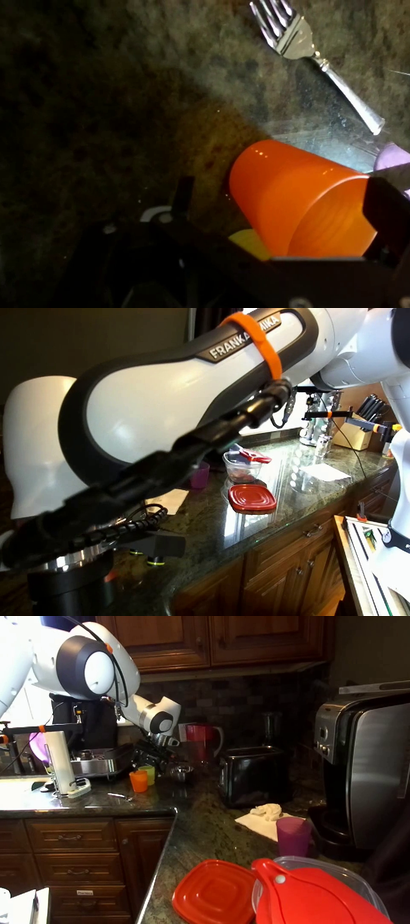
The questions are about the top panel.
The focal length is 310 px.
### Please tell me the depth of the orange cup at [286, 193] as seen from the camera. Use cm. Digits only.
17.6

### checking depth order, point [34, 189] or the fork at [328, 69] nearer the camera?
point [34, 189]

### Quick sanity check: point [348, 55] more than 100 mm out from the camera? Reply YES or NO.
YES.

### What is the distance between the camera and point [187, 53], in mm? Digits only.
188

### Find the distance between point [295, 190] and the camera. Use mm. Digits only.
172

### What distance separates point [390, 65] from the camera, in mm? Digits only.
266

